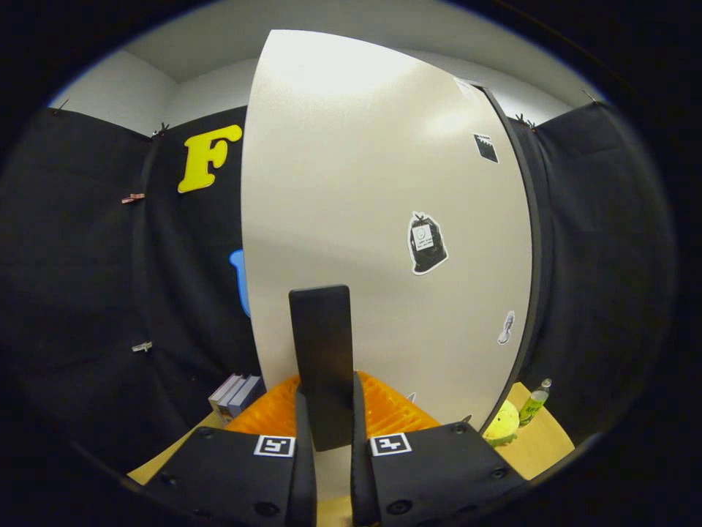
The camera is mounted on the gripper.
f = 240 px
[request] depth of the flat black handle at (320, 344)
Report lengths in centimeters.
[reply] 10.5 cm or so.
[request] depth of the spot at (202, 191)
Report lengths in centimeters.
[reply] 65.3 cm or so.
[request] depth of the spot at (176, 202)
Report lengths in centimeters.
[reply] 64.5 cm or so.
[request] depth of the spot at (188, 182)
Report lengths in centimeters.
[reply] 64.3 cm or so.
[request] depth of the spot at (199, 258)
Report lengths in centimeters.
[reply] 67.3 cm or so.
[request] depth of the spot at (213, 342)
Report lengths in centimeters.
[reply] 68.3 cm or so.
